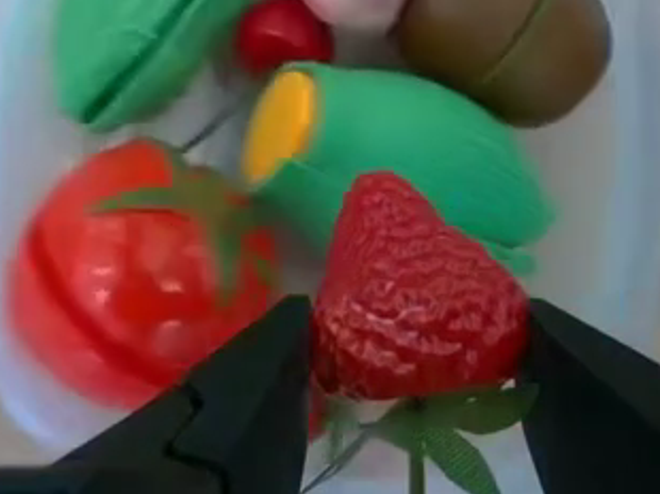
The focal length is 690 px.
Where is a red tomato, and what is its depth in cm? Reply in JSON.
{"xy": [122, 309], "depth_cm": 14.6}
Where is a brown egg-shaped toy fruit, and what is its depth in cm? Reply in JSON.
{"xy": [501, 30], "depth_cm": 20.2}
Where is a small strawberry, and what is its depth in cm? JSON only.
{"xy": [420, 305], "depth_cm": 10.1}
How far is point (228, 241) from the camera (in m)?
0.16
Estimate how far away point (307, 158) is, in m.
0.17
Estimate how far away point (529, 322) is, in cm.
9.9
